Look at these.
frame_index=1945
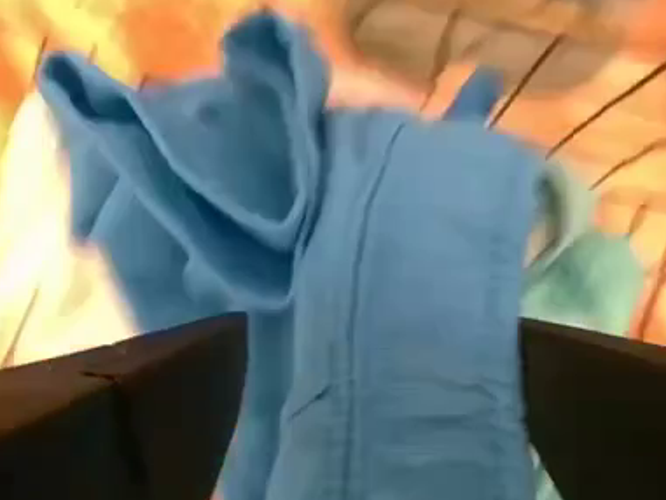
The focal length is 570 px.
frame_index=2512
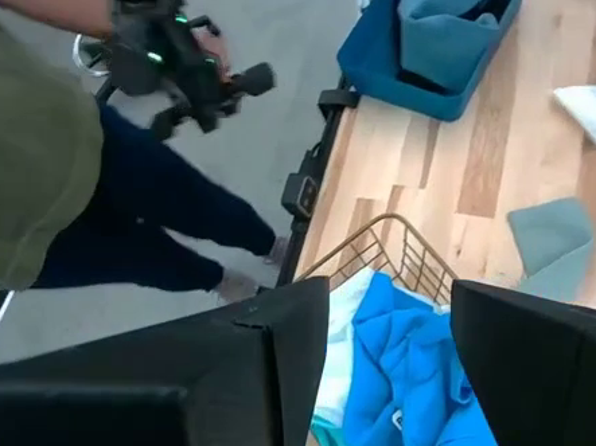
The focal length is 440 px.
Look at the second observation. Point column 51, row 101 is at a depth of 70.2 cm.
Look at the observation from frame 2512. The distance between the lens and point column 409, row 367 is 38.0 cm.
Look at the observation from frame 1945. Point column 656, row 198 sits 26.1 cm from the camera.
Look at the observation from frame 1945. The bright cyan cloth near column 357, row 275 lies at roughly 11.3 cm from the camera.
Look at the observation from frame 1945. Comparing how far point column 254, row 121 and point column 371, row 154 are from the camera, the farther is point column 254, row 121.
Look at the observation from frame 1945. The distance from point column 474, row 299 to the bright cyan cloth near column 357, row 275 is 2.3 cm.
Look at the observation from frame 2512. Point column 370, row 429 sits 38.5 cm from the camera.
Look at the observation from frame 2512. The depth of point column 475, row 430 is 34.0 cm.
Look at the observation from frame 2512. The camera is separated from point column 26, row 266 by 76.6 cm.
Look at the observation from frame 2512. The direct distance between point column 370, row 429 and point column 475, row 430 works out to 9.3 cm.
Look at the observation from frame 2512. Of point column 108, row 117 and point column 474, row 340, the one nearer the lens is point column 474, row 340.
